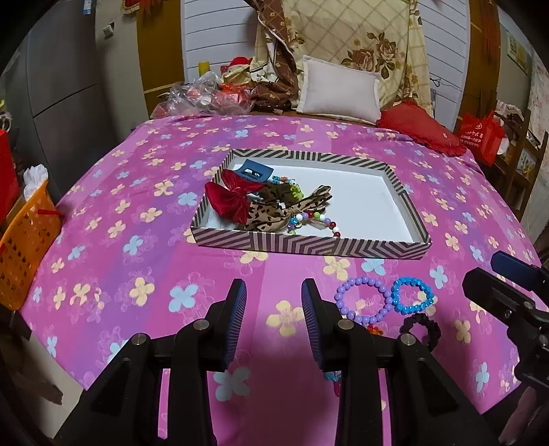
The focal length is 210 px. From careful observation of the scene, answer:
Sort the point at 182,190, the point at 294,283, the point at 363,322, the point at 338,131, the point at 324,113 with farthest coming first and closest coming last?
the point at 324,113, the point at 338,131, the point at 182,190, the point at 294,283, the point at 363,322

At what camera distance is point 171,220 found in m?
0.315

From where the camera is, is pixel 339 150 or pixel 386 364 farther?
pixel 339 150

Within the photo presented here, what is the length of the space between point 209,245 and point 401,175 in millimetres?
449

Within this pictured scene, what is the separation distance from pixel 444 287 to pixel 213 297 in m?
0.316

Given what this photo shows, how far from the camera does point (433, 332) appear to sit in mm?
175

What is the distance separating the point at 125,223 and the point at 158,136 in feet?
1.373

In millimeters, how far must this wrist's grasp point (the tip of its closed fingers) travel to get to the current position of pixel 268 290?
112

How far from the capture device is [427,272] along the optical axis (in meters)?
0.246

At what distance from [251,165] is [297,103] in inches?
27.53

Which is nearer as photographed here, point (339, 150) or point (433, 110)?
point (339, 150)

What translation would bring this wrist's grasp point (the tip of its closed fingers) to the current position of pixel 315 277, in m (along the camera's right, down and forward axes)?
(0.049, 0.022, 0.118)

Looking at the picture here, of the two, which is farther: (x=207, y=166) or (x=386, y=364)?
(x=207, y=166)

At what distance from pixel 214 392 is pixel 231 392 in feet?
0.053

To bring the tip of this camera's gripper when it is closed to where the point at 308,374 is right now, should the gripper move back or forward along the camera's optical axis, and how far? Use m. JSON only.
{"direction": "forward", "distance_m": 0.038}

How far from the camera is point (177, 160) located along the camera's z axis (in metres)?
0.465

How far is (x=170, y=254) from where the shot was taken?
0.269m

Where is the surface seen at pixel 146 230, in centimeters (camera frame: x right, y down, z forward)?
(-21.0, -0.1, 29.9)

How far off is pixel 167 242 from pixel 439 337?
1.270 feet

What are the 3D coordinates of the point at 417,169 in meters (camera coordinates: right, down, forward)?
(0.391, -0.167, 0.466)

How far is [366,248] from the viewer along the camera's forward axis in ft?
0.818

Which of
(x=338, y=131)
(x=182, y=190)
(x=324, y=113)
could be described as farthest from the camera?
(x=324, y=113)

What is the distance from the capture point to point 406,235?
0.965 ft

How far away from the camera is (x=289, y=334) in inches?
7.86

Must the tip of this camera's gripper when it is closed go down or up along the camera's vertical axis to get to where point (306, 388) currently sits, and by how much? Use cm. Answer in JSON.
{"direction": "down", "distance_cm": 11.6}

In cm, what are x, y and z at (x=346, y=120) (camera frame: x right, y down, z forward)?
(32.6, -50.0, 83.2)

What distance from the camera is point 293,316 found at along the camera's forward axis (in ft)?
0.702
